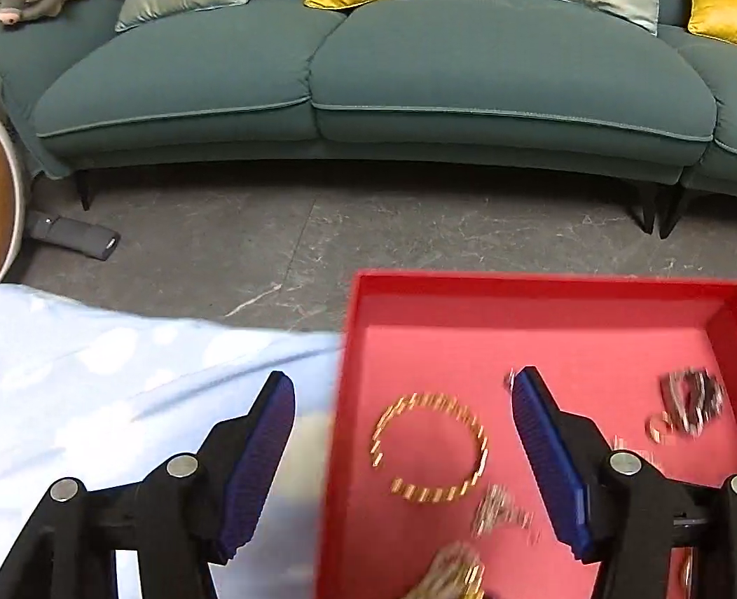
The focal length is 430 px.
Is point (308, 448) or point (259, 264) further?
point (259, 264)

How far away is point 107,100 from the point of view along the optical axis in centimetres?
67.6

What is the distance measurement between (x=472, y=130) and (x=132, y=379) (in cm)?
57.6

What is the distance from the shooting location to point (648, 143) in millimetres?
568

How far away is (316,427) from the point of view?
0.22 meters

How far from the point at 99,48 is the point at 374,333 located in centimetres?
105.0

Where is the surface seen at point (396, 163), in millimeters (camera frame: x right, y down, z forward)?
(65, -328, 1015)

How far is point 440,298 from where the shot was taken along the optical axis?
23.0cm

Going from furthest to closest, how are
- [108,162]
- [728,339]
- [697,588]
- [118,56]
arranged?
1. [108,162]
2. [118,56]
3. [728,339]
4. [697,588]

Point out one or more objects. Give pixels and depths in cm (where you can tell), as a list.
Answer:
- red tray (543, 290): 21.8 cm
- silver chain bracelet (692, 395)
- gold bangle (429, 452)
- teal sofa (403, 94): 59.9 cm

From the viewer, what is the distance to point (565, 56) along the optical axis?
0.56 metres

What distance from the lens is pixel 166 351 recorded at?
25.0 cm

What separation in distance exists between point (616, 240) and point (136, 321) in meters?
0.88

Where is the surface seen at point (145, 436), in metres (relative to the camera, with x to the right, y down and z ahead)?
(-0.130, 0.080, 0.219)

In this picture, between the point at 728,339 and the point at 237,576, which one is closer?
the point at 237,576

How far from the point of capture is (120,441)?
0.707 feet

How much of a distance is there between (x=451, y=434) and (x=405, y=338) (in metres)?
0.06

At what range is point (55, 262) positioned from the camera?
910 mm
